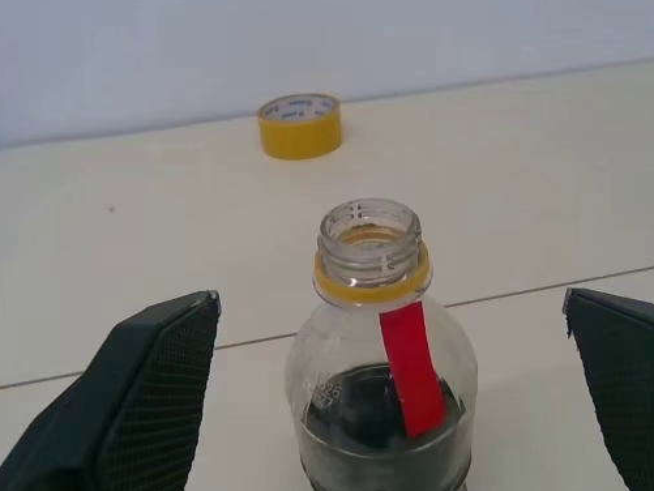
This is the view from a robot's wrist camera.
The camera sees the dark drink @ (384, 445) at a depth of 15.3 cm.
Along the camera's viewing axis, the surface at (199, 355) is 9.1 cm out.
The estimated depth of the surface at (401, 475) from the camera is 15.9 cm.
